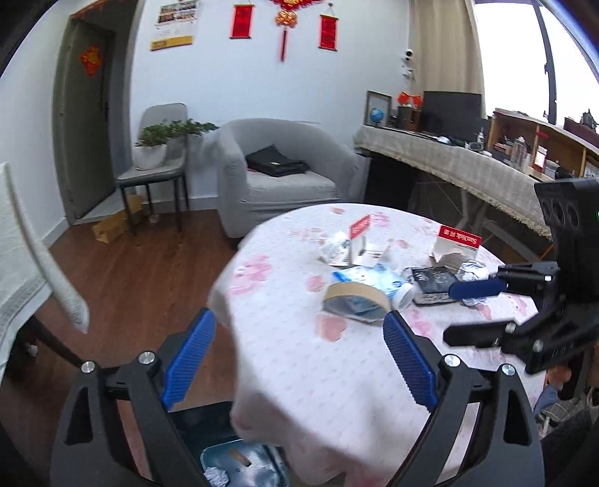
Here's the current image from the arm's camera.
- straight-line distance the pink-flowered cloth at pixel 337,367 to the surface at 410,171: 1777 millimetres
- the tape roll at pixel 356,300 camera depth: 213 millimetres
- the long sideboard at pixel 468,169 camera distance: 772 millimetres
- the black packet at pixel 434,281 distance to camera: 230 millimetres
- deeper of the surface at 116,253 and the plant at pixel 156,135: the surface at 116,253
